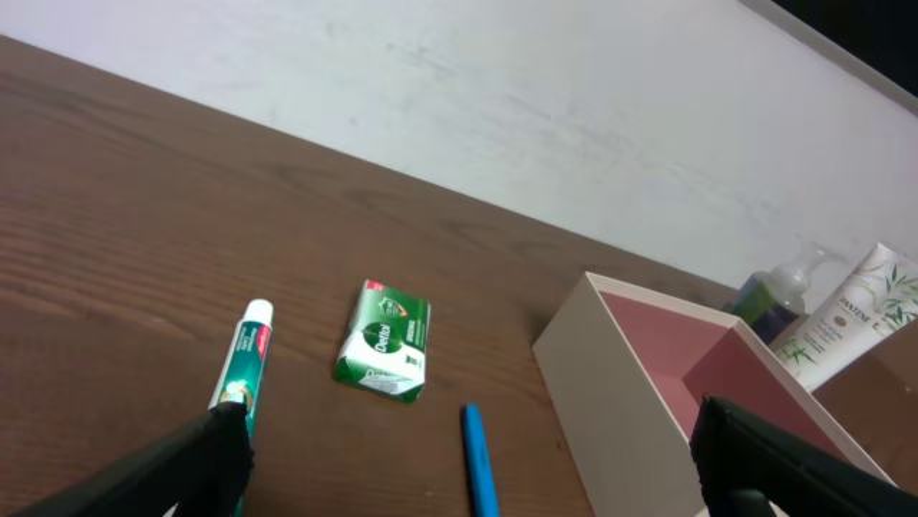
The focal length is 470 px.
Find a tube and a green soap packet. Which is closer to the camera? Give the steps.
Tube: pixel (868, 309), depth ~ 44.6 cm
Green soap packet: pixel (380, 365), depth ~ 29.8 cm
Depths: 29.8 < 44.6
Answer: green soap packet
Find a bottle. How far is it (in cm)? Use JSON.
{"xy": [766, 303], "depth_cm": 57.0}
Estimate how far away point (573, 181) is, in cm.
66.4
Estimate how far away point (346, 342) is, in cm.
30.8
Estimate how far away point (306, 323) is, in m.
0.335
